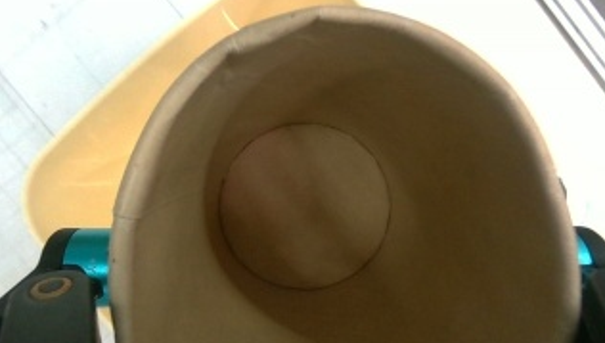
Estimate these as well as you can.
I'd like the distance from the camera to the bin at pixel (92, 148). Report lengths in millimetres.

around 178 mm

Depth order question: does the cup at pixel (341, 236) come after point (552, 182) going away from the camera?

yep

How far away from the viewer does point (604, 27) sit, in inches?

around 13.0 in

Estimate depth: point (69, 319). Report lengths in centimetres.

around 5.7 cm

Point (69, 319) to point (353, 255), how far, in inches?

around 4.7 in

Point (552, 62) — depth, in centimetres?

around 32.6 cm

